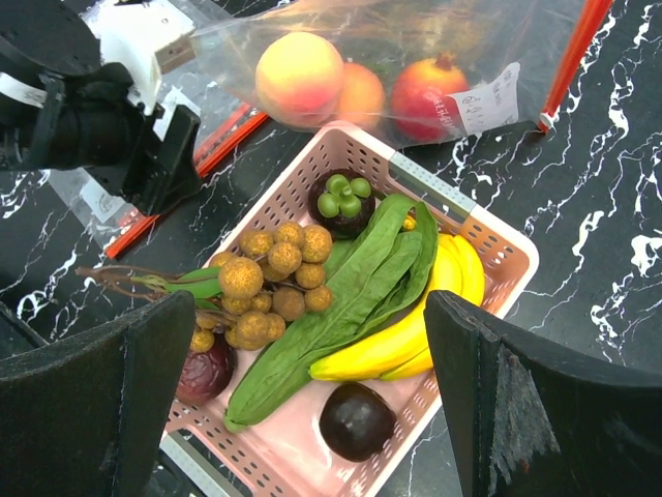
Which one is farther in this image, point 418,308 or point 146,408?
point 418,308

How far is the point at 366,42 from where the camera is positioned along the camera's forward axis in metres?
0.290

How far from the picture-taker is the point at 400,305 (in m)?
0.321

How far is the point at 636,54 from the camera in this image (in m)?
0.426

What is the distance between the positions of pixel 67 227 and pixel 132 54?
26.5 centimetres

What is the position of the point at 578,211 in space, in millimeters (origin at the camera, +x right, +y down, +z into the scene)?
(241, -40, 394)

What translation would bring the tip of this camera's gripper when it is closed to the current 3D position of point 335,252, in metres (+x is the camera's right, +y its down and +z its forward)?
(0.012, -0.017, 0.244)

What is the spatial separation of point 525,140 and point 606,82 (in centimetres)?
10.8

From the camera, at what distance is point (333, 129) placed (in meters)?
0.352

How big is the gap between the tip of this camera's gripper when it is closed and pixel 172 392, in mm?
55

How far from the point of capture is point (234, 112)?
0.463 m

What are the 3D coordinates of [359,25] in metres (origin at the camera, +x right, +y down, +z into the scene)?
(0.019, -0.155, 0.276)

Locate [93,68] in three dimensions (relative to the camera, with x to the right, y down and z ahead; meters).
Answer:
(-0.132, -0.101, 0.223)

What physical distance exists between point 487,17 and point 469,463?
262mm

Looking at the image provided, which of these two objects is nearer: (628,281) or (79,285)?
(628,281)

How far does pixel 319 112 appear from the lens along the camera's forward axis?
0.324 metres

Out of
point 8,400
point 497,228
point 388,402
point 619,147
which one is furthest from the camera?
point 619,147

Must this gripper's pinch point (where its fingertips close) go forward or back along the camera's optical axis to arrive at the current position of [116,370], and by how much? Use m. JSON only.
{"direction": "back", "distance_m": 0.055}

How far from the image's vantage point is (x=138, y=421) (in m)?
0.104

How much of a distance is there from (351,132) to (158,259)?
0.796ft

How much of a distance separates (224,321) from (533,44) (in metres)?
0.297

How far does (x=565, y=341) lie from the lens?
14.44 inches

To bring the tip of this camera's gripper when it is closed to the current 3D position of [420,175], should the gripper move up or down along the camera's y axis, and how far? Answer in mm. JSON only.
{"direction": "up", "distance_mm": 79}

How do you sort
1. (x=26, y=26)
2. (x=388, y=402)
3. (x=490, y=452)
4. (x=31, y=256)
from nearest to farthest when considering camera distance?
(x=490, y=452)
(x=26, y=26)
(x=388, y=402)
(x=31, y=256)

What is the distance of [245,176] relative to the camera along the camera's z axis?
17.41 inches

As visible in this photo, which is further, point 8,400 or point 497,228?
point 497,228

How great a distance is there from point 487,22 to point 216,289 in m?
0.245
